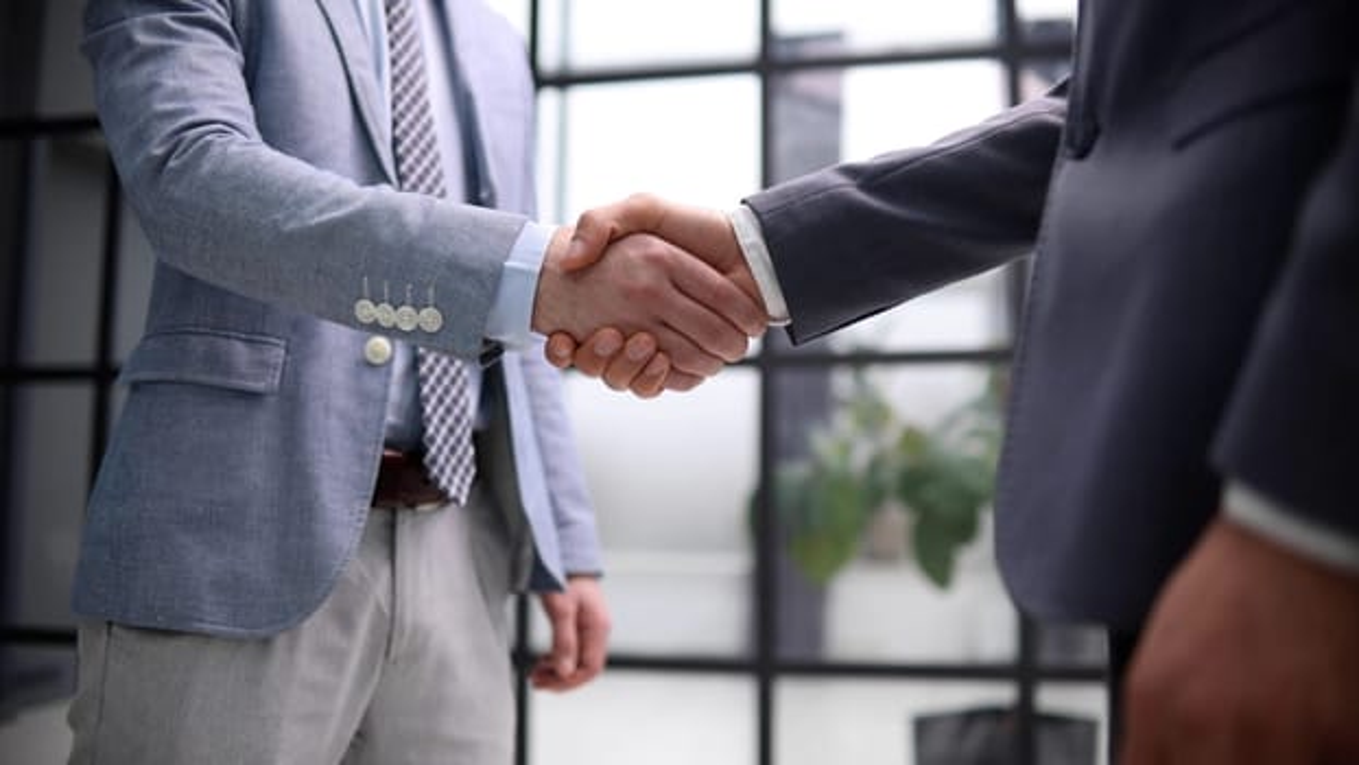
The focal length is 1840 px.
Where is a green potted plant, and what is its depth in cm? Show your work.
Pixel: (890, 484)
Opposite edges: (781, 523), (999, 440)
Size in the image = sqrt((999 - 781)**2 + (523 - 440)**2) = 233 px
Actual size ~ 39.5 cm
Distance = focal length * actual size / size in the image = 1840 * 39.5 / 233 = 311.9 cm
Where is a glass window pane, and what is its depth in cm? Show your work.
Pixel: (890, 516)
Opposite edges: (879, 368), (903, 661)
Size in the image = sqrt((903 - 879)**2 + (661 - 368)**2) = 294 px
Actual size ~ 49.7 cm
Distance = focal length * actual size / size in the image = 1840 * 49.7 / 294 = 311.0 cm
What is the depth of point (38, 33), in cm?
341.8
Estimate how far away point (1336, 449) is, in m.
1.428
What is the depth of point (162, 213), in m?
2.196
